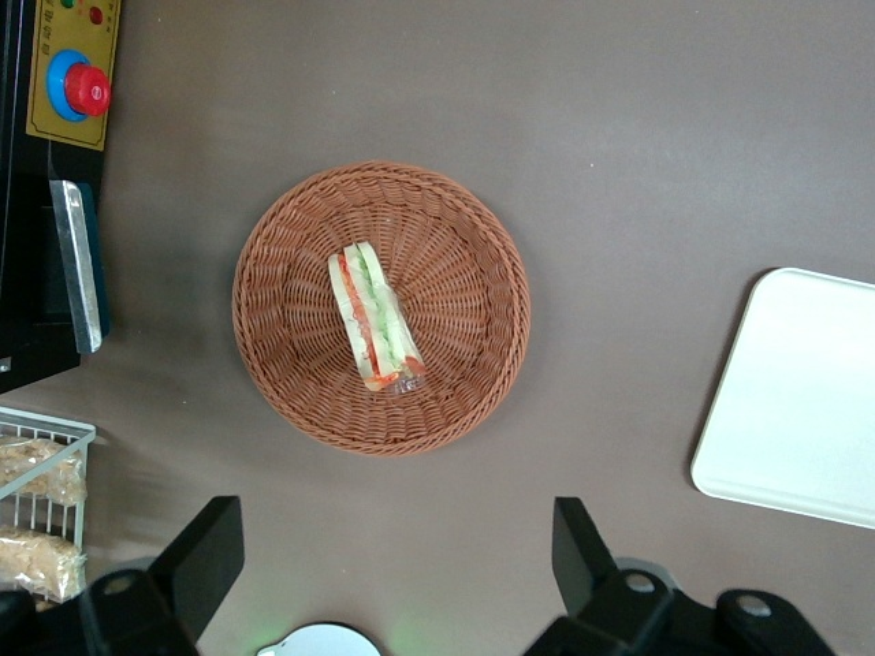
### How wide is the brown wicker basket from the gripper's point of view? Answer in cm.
29.1

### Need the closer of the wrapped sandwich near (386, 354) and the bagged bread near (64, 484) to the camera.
wrapped sandwich

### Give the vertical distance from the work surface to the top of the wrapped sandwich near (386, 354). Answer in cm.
10.9

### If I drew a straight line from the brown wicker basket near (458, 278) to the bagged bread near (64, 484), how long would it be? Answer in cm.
49.2

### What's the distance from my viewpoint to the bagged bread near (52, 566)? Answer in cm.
60.1

